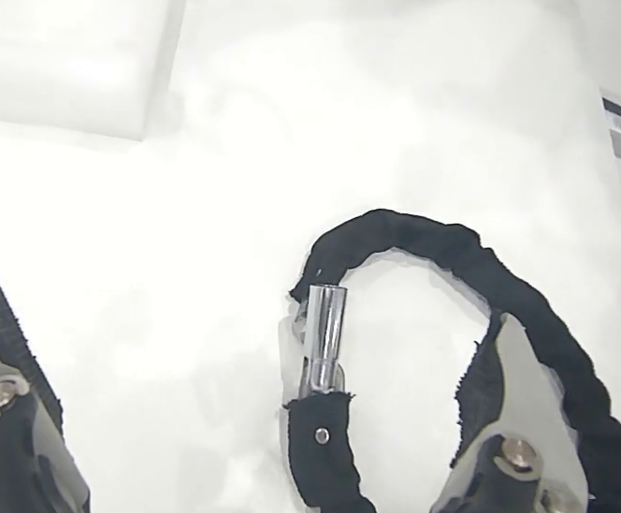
The additional distance from the camera to the spot at (126, 159), beyond the spot at (177, 344), is 4 centimetres.
The straight-line distance between the spot at (78, 275) and the lock at (554, 359) is 27 centimetres.
The distance from the camera to the spot at (292, 403) is 22 centimetres.
